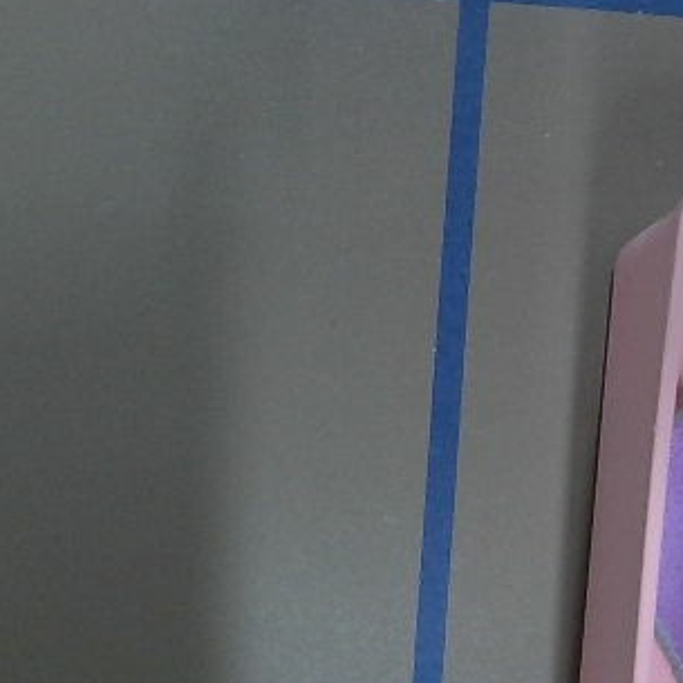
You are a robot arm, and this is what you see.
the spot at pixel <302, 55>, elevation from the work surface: 0.0 centimeters.
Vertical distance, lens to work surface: 34.9 centimeters.
